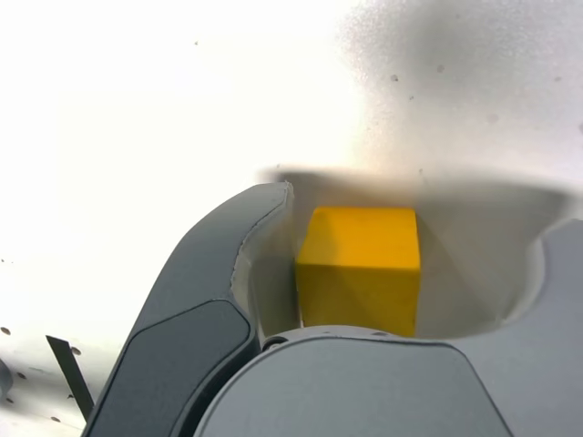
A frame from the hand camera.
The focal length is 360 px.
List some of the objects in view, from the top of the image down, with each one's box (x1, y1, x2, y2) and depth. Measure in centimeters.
- yellow cube: [296, 208, 420, 337]; 11.2 cm
- black strip: [46, 336, 94, 422]; 27.6 cm

